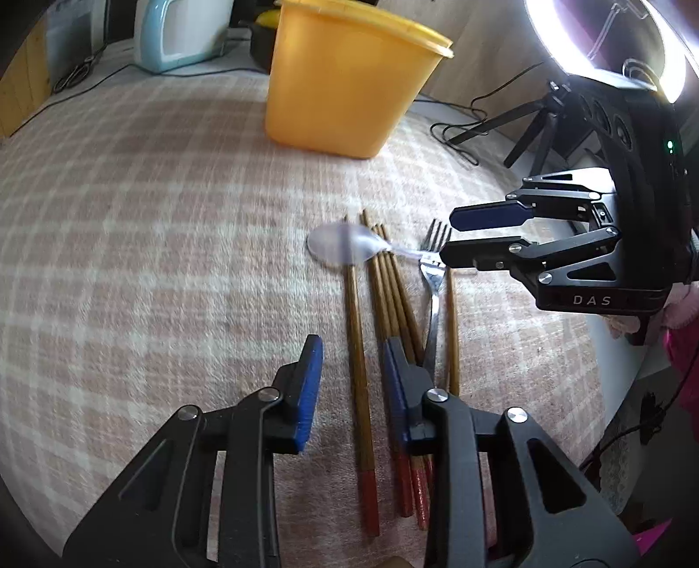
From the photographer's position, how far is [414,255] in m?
0.210

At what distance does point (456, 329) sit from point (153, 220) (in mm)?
231

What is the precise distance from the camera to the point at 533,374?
0.644 ft

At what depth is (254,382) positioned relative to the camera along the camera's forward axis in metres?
0.129

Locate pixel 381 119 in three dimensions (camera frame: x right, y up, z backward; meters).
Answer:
(0.026, 0.135, -0.203)

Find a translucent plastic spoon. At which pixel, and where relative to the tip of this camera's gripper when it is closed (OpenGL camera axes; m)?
(345,247), offset (-0.004, 0.056, -0.060)

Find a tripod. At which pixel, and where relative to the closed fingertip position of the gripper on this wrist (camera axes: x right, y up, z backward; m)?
[537,126], offset (0.274, 0.255, -0.147)

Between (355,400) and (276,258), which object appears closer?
(355,400)

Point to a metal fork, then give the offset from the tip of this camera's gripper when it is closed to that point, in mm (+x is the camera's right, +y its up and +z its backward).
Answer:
(433, 279), offset (64, 32, -72)

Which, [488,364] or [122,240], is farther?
[488,364]

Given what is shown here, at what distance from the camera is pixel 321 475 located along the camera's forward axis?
116mm

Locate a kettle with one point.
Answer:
(174, 31)

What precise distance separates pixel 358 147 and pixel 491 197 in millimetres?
197

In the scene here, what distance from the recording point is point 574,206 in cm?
12.6

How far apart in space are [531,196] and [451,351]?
121 mm

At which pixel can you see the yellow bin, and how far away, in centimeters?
(349, 78), 16.1 centimeters

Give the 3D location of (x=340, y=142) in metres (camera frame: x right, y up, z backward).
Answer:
(-0.009, 0.121, -0.222)

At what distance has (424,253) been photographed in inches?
8.45

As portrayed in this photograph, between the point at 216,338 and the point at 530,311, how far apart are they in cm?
27.8

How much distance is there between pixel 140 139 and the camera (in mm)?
171

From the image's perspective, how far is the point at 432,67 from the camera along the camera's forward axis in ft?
0.518

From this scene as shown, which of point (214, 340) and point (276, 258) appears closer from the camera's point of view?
point (214, 340)
